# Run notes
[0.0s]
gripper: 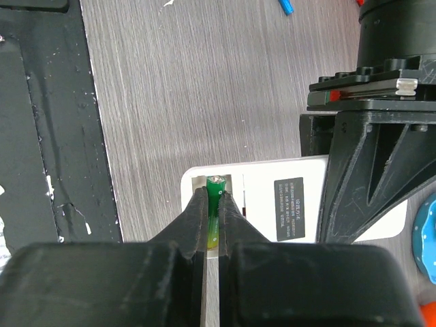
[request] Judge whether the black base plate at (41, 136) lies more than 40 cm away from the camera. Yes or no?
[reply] No.
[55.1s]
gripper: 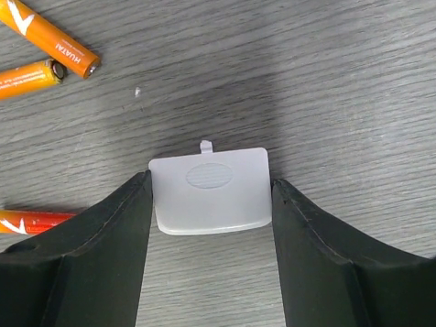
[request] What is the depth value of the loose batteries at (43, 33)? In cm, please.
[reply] Around 12.9 cm.
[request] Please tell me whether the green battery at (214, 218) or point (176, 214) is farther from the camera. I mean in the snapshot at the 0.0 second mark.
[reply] Point (176, 214).
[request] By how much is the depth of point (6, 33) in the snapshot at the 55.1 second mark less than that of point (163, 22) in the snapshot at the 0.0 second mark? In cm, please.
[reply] 17.4 cm.
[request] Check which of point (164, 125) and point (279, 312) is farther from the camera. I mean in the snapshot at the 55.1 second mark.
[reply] Point (279, 312).
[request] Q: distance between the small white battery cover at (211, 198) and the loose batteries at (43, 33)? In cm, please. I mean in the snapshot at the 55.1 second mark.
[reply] Around 8.9 cm.
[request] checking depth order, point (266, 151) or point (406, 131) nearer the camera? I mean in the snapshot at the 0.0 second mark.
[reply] Point (406, 131).
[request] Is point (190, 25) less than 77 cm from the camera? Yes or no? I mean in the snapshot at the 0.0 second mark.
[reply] Yes.
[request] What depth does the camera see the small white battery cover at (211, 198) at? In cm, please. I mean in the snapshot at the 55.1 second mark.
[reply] Around 14.6 cm.
